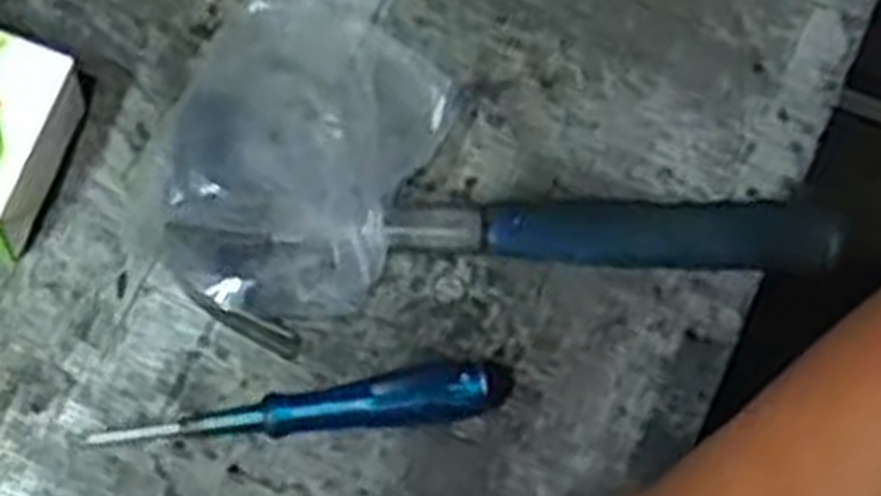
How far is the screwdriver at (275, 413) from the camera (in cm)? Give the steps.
Opposite edges: (86, 435), (509, 397)
True span parallel to the image plane ≈ 20.3 cm
Span in pixels = √((509 - 86)² + (435 - 397)²) = 425 px
Focal length ≈ 1280 px
Depth = focal length · true span / span in pixels = 1280 · 20.3 / 425 = 61.1 cm
